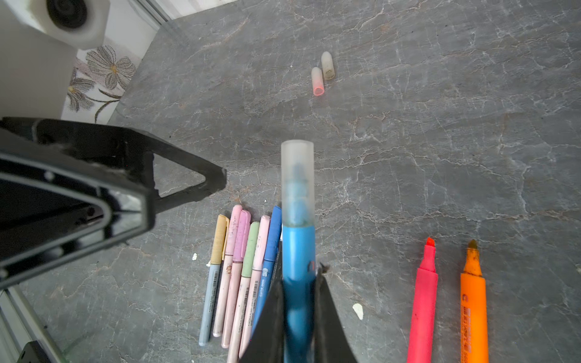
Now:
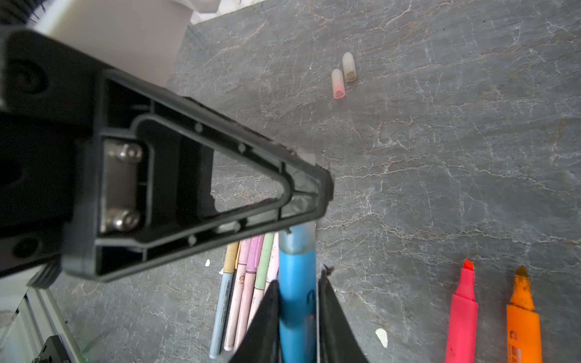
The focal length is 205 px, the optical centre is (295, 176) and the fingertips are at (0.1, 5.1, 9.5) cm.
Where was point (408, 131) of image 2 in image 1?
[380, 126]
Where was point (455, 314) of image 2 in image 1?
[419, 285]
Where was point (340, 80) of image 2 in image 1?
[320, 78]
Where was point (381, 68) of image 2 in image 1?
[357, 67]
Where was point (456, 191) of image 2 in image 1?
[421, 178]
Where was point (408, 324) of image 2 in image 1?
[380, 297]
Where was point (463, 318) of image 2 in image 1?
[426, 288]
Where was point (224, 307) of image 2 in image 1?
[212, 297]
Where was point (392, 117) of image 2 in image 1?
[366, 113]
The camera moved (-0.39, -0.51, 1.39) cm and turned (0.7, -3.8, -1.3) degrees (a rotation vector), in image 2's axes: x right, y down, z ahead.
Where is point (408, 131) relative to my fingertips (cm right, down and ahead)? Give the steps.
Match in image 1: (380, 126)
Lens distortion: small, but non-square pixels can throw off triangulation
Depth ≈ 22.0 cm
Right of the camera ≈ 12.1 cm
Down from the camera ≈ -4.4 cm
From the fingertips = (right, down, depth) - fingertips = (12.1, -4.4, 22.0) - (0.1, 5.1, 9.5) = (12.0, -9.5, 12.5) cm
Would the fingertips close on that exact spot? no
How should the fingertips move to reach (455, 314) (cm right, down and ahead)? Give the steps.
Match in image 1: (419, 285)
Lens distortion: small
With the camera's turn undone = (419, 285) rotated by (-0.7, 3.8, 1.3) degrees = (437, 296)
Disparity in x = 437 - 455 = -18 px
Pixels from centre = 437 - 295 = 142 px
Depth = (focal length × move right - pixels from centre × move ahead) / disparity = (205 × (-0.39) - 142 × 1.39) / (-18) = (-79.95 - 197.38) / (-18) = -277.33 / (-18) = 15.4 cm
Right of the camera ≈ 12.1 cm
Down from the camera ≈ 9.7 cm
From the fingertips = (right, down, depth) - fingertips = (12.1, 9.7, 15.4) - (0.1, 5.1, 9.5) = (12.0, 4.6, 5.9) cm
Would the fingertips close on that exact spot? no
